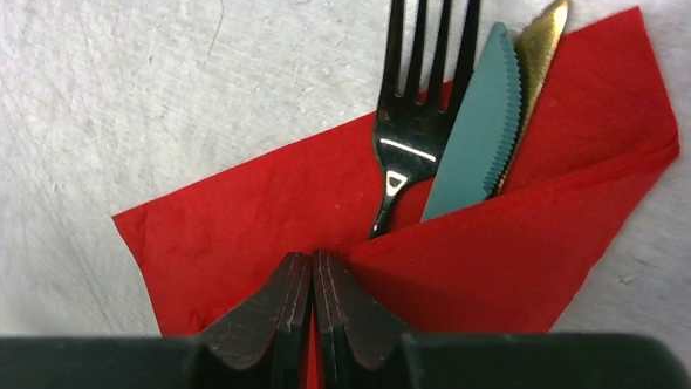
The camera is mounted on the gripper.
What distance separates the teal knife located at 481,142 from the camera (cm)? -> Close to 11.2 cm.
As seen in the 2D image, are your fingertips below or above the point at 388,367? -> In the 2D image, the fingertips are above the point at 388,367.
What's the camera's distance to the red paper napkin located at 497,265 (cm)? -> Maybe 11.7 cm.
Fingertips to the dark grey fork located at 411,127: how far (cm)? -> My estimate: 5.5 cm.
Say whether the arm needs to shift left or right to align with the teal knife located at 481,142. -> Right, I think.
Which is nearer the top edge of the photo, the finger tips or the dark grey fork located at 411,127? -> The dark grey fork located at 411,127 is nearer the top of the photo than the finger tips.
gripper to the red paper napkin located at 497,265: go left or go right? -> It's right for the red paper napkin located at 497,265.
